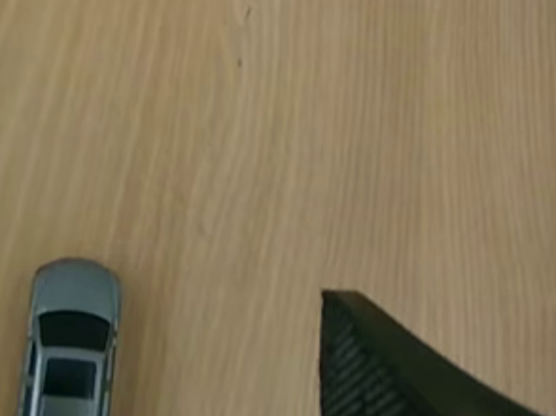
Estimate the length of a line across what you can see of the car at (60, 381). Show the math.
Physical size: about 2.4 cm
Endpoints: (22, 378), (110, 387)
Size in pixels = sqrt((110 - 22)^2 + (387 - 378)^2) = 88 px
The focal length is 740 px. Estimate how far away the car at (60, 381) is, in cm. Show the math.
Depth = focal length * physical size / size in pixels = 740 * 2.4 / 88 = 20.2 cm
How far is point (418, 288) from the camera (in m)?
0.253
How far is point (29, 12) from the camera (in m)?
0.266
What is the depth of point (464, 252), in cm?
26.2
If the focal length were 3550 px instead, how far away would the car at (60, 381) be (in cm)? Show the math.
Depth = focal length * physical size / size in pixels = 3550 * 2.4 / 88 = 96.8 cm
